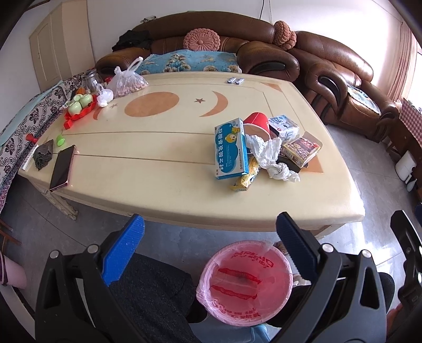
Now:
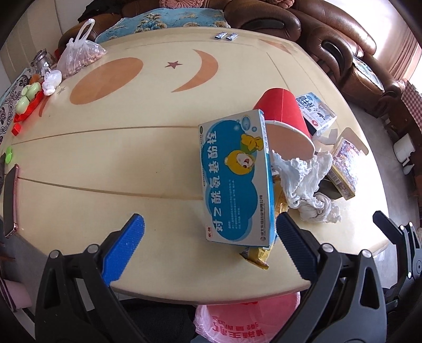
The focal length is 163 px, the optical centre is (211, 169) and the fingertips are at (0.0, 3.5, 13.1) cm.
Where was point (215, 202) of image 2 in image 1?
[220, 156]
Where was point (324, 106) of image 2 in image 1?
[291, 122]
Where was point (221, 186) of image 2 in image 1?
[223, 148]
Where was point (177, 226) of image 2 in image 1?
[201, 175]
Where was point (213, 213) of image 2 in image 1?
[219, 161]
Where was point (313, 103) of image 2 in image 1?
[282, 120]
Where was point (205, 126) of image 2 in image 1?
[218, 127]
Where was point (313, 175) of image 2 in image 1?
[270, 147]
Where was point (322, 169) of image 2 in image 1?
[276, 146]
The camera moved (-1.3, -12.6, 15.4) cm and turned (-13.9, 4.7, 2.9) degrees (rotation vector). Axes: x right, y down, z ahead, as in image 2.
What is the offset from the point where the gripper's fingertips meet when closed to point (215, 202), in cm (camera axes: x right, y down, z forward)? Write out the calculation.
Match in image 1: (220, 156)
Lens distortion: small
Without the rotation = (220, 156) rotated by (13.9, -4.7, -2.9) degrees = (205, 114)
Shift in y = 114 − 202 = -88 px
Pixels from centre = 114 − 169 = -55 px
Depth = (focal length × move down − pixels from centre × move ahead) ÷ shift = (163 × (-12.6) − (-55) × 15.4) ÷ (-88) = (-2053.8 − (-847)) ÷ (-88) = -1206.8 ÷ (-88) = 13.7 cm
Right of the camera = (x − centre x) × depth ÷ focal length = (215 − 211) × 13.7 ÷ 163 = 0.3 cm
Down from the camera = (y − centre y) × depth ÷ focal length = (202 − 169) × 13.7 ÷ 163 = 2.8 cm
From the fingertips = (right, down, depth) − fingertips = (0.3, 2.8, 13.7) − (0.0, 3.5, 13.1) = (0.3, -0.7, 0.6) cm
Between the fingers? maybe
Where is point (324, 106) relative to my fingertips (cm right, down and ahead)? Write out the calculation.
Match in image 1: (291, 122)
Lens distortion: too large to triangulate
Estimated depth ≈ 20.6 cm
Right of the camera ≈ 18.9 cm
Down from the camera ≈ -10.5 cm
From the fingertips = (right, down, depth) − fingertips = (18.9, -10.5, 20.6) − (0.0, 3.5, 13.1) = (18.9, -14.0, 7.5) cm
Between the fingers? no
